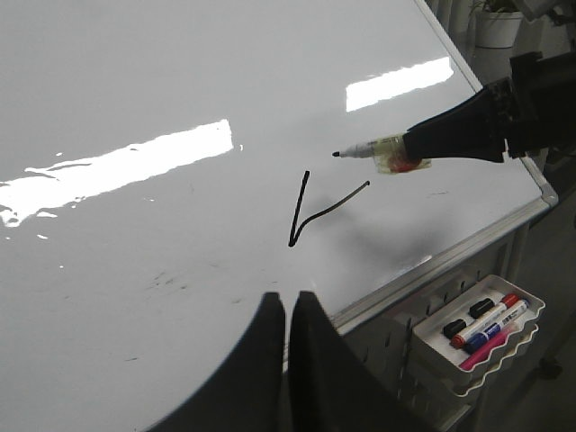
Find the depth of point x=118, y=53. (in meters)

0.40 m

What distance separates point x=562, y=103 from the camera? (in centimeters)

29 cm

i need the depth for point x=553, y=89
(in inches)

12 in

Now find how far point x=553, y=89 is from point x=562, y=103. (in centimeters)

1 cm

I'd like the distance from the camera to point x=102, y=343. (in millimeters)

306 mm

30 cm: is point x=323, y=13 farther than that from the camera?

yes

